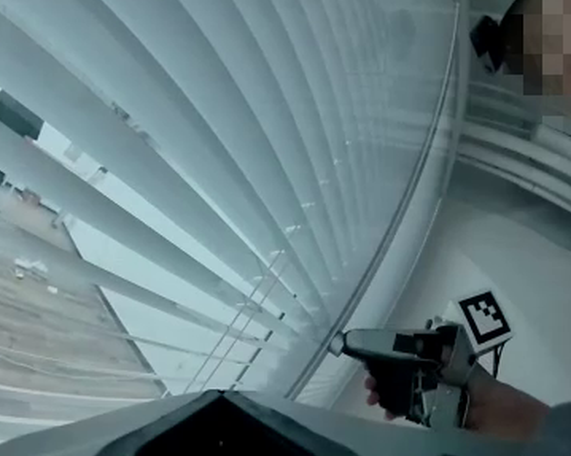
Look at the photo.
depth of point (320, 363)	28.6 centimetres
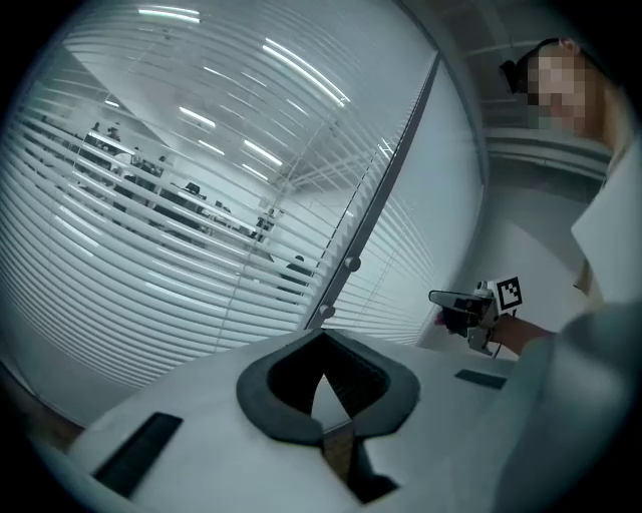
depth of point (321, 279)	30.4 centimetres
